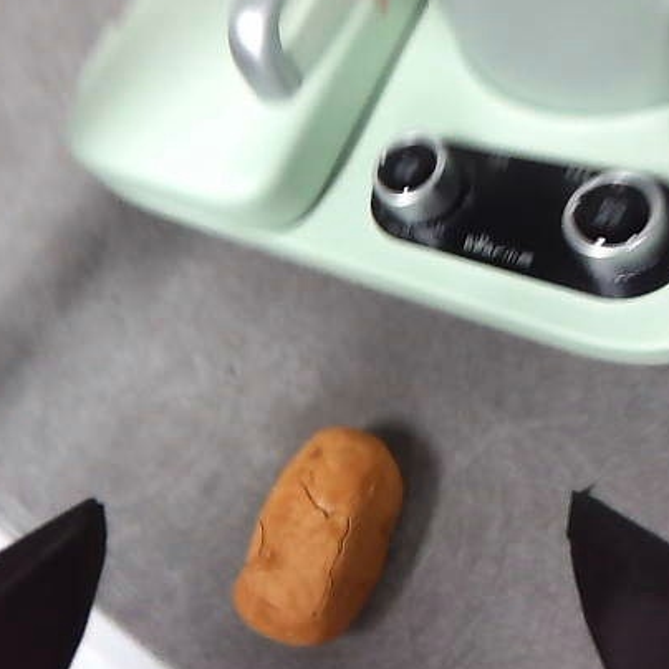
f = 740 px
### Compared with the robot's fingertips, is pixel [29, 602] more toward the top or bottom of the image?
Bottom.

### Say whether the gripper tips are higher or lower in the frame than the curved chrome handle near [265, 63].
Lower.

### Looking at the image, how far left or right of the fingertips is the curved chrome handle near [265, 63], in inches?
1.2 in to the left.

